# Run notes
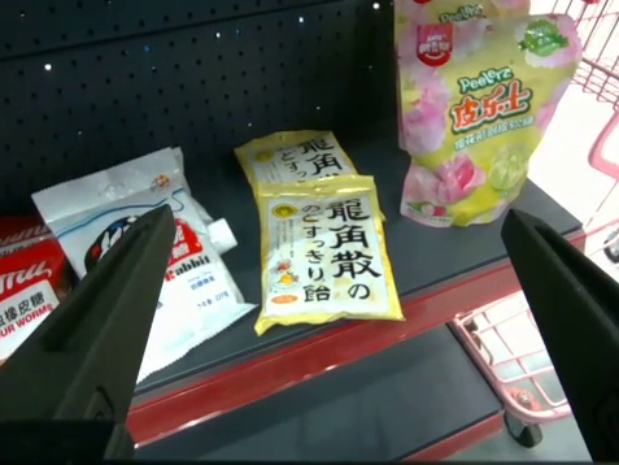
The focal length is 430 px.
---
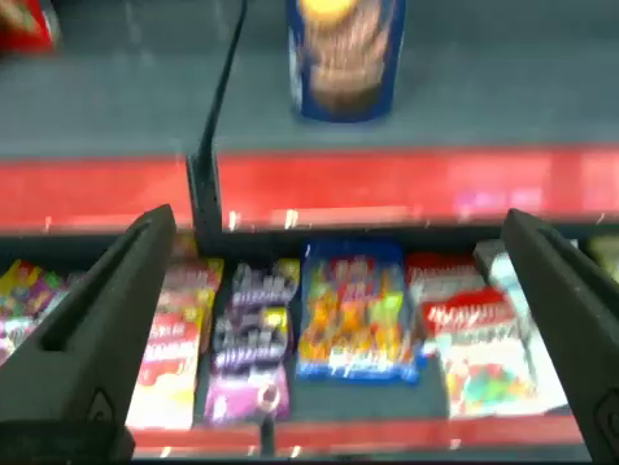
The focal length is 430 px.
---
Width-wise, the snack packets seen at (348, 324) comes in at 15.7 cm.
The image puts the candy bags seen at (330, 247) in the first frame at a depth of 41.9 cm.
